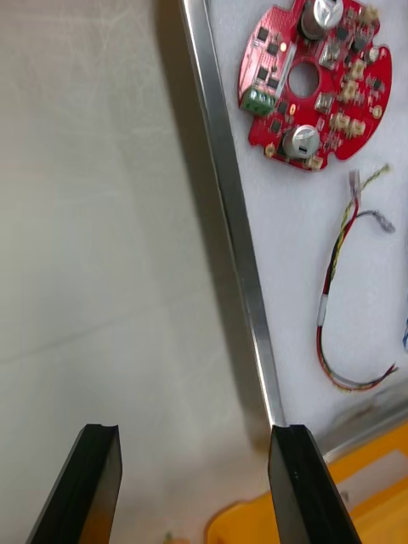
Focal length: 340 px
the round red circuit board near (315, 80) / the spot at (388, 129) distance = 68 millimetres
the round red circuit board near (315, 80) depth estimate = 200 millimetres
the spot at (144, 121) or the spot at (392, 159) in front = The spot at (144, 121)
